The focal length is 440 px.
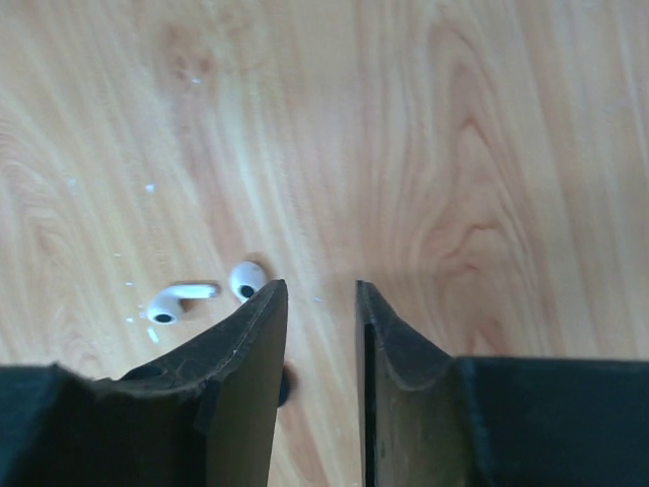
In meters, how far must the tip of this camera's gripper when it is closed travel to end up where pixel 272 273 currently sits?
0.048

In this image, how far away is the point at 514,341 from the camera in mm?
177

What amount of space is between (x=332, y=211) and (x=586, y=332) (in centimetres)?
11.3

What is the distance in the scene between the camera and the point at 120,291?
0.687 ft

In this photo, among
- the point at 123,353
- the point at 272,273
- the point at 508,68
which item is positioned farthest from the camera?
the point at 123,353

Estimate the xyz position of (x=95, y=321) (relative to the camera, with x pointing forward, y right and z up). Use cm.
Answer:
(21.5, -11.2, -3.8)

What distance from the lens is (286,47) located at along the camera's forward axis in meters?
0.173

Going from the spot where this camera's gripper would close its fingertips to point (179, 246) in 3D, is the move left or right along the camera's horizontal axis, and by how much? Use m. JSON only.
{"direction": "left", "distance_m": 0.063}

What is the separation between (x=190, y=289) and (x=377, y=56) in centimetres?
12.8

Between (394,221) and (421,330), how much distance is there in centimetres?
4.8

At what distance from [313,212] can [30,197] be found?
13.9 centimetres

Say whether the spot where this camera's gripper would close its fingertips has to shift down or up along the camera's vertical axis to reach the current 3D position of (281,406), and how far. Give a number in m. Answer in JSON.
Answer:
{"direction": "down", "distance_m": 0.058}

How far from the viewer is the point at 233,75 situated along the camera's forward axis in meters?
0.179

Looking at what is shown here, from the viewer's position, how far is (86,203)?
8.04 inches

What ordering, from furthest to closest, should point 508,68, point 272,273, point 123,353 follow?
point 123,353 → point 272,273 → point 508,68

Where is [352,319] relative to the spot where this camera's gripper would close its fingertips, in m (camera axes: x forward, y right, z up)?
(0.040, 0.015, -0.016)

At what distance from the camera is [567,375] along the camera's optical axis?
3.3cm

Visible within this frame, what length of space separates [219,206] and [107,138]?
0.197 feet

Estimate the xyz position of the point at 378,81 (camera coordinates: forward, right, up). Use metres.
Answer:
(0.169, 0.021, 0.063)

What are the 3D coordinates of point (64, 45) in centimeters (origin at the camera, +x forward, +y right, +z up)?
(19.2, -11.4, 8.7)

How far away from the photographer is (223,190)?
190 millimetres

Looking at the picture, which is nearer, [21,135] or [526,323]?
[526,323]

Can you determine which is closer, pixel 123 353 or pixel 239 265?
pixel 239 265

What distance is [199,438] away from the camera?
6.1 centimetres

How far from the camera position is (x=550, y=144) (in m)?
0.161

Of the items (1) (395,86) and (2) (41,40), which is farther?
(2) (41,40)
